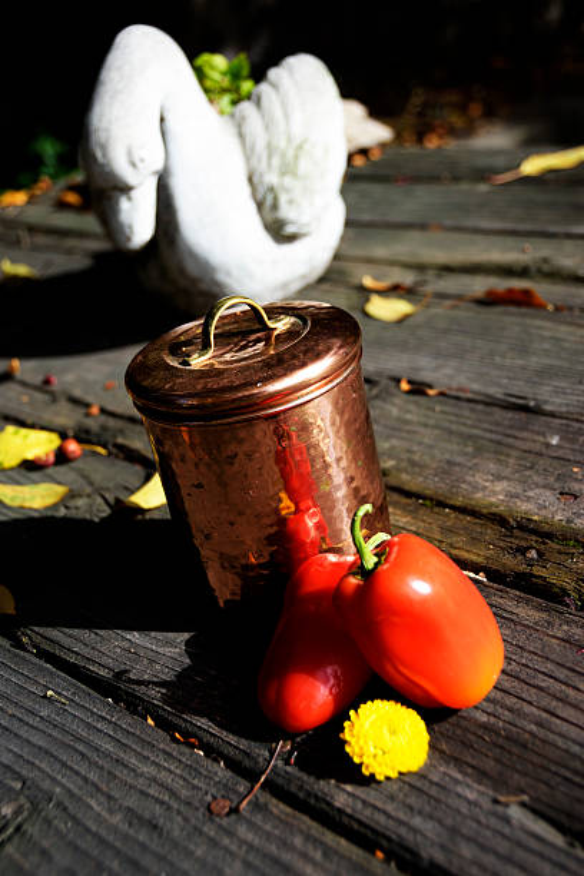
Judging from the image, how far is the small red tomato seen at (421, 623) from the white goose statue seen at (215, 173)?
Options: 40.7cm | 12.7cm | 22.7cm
40.7cm
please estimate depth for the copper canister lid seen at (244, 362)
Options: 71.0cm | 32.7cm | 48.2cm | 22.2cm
48.2cm
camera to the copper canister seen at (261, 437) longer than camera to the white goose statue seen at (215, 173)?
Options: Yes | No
No
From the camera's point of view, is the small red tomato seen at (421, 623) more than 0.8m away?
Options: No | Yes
No
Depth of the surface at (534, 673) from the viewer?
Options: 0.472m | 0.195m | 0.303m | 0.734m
0.472m
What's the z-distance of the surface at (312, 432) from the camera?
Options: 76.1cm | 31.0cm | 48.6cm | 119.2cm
48.6cm
